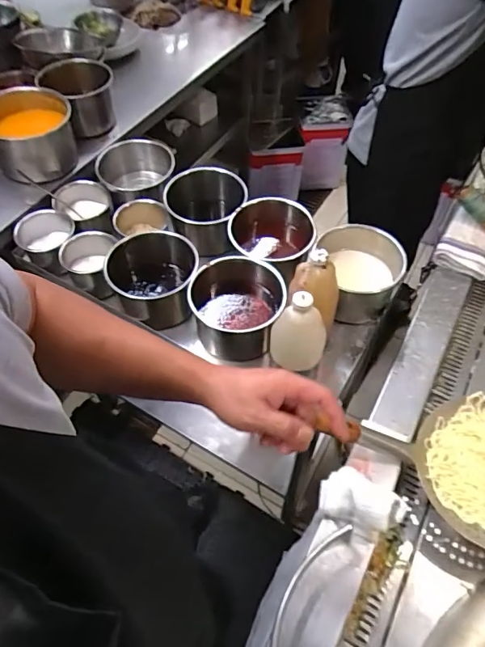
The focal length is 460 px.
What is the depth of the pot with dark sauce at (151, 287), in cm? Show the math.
Opposite edges: (155, 231), (155, 330)
Actual size ≈ 19.9 cm
Apparent size = 330 - 231 = 99 px
Depth = focal length * actual size / apparent size = 460 * 19.9 / 99 = 92.5 cm
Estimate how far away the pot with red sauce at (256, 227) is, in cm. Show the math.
Opposite edges: (238, 209), (307, 257)
Actual size ≈ 17.8 cm
Apparent size = sqrt((307 - 238)^2 + (257 - 209)^2) = 84 px
Depth = focal length * actual size / apparent size = 460 * 17.8 / 84 = 97.5 cm
